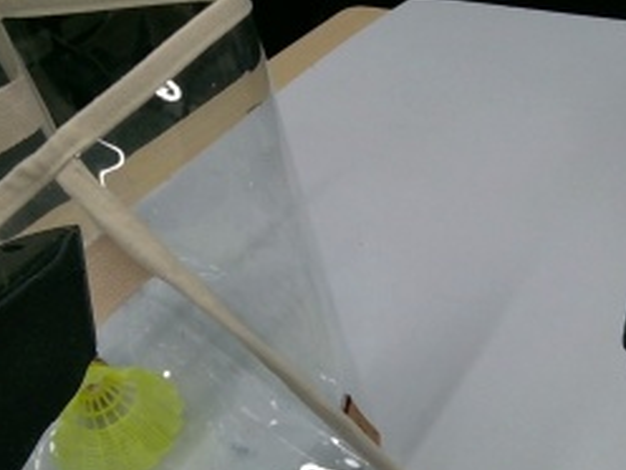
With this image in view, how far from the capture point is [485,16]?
1.970 ft

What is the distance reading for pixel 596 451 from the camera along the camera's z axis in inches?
9.96

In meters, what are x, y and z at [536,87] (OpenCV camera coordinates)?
(0.198, -0.131, 0.484)

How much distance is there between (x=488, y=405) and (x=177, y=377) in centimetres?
17.6

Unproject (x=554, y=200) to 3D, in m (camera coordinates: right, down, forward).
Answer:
(0.167, -0.024, 0.377)

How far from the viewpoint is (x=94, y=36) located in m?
0.269

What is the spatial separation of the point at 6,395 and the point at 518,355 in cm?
27.8

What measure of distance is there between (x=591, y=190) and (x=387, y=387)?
0.209m

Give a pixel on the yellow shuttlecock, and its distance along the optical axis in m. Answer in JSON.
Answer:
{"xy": [117, 423], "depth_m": 0.287}

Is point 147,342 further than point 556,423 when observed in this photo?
Yes

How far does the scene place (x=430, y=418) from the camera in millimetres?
279

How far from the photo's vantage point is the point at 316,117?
50.7 centimetres

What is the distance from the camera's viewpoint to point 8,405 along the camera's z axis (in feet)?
0.223

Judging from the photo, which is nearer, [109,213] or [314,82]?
[109,213]

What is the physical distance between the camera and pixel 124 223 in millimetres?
188

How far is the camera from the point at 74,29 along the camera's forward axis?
261 millimetres

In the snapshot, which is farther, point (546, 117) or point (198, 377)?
point (546, 117)

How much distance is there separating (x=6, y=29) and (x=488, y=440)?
0.964ft
